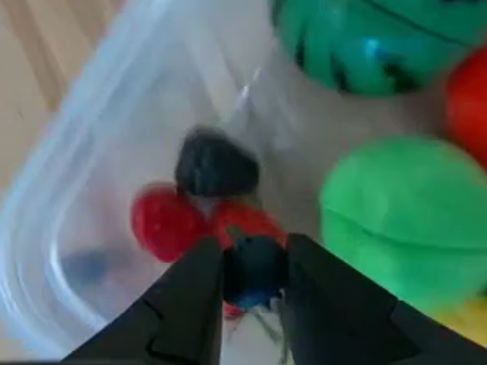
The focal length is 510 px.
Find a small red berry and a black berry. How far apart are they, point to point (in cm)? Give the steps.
Small red berry: pixel (171, 225), depth ≈ 16.8 cm
Black berry: pixel (216, 165), depth ≈ 16.5 cm
Offset in the image plane ≈ 2.5 cm
Depth offset = 16.8 − 16.5 = 0.3 cm
Straight-line distance = √(offset in the image plane² + depth offset²) = √(2.5² + 0.3²) = 2.5 cm
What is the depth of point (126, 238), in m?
0.18
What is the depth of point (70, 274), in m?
0.18
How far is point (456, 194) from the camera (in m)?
0.13
